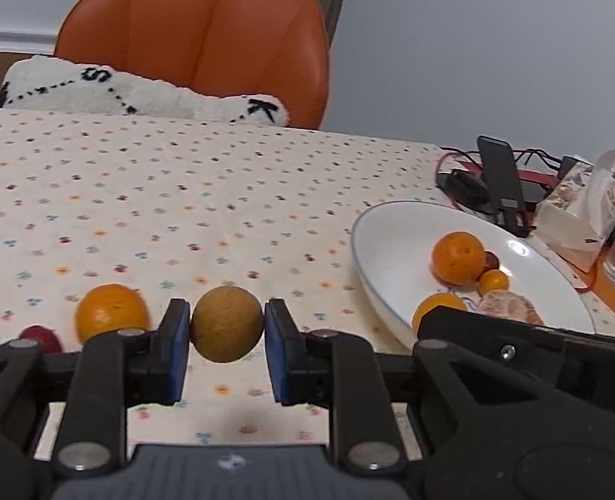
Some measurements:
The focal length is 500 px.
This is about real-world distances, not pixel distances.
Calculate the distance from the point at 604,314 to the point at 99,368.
484mm
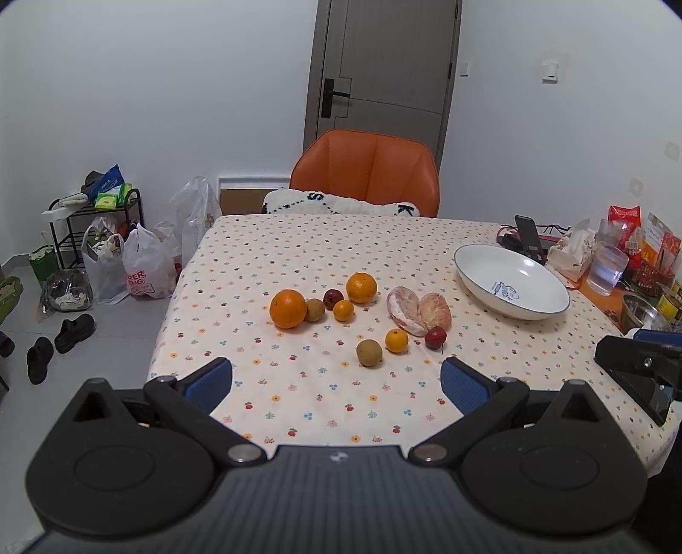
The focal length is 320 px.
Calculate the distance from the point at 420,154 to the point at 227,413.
922mm
